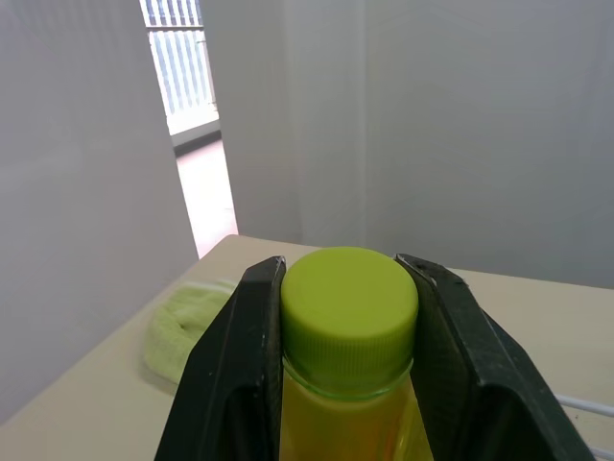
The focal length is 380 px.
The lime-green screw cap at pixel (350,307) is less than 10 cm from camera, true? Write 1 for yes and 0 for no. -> 1
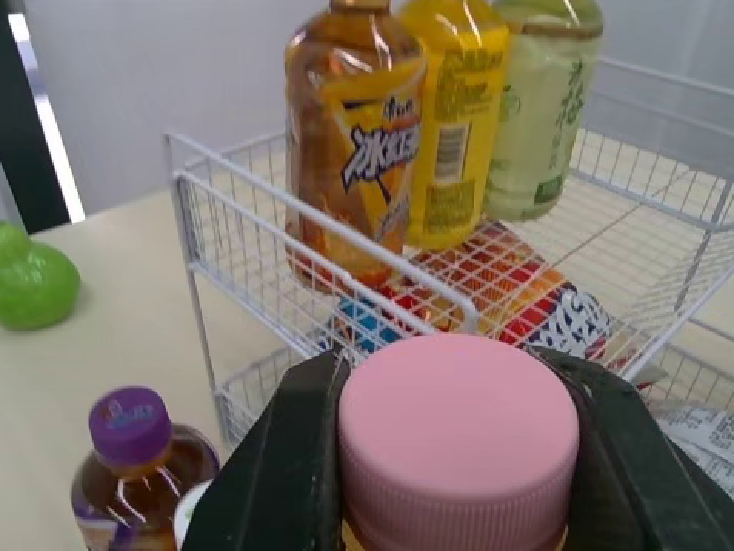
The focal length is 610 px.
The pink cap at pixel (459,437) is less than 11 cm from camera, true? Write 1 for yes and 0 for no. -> 1
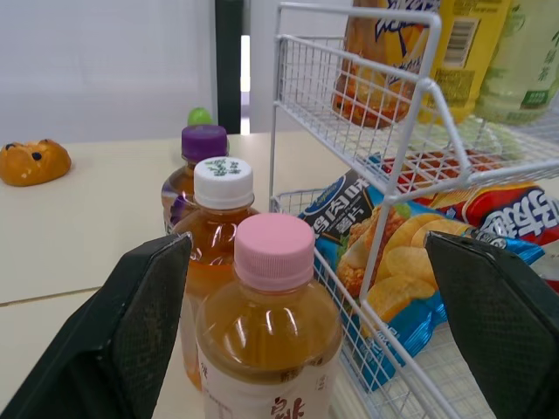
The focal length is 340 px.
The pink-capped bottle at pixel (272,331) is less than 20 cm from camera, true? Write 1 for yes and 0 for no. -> 1
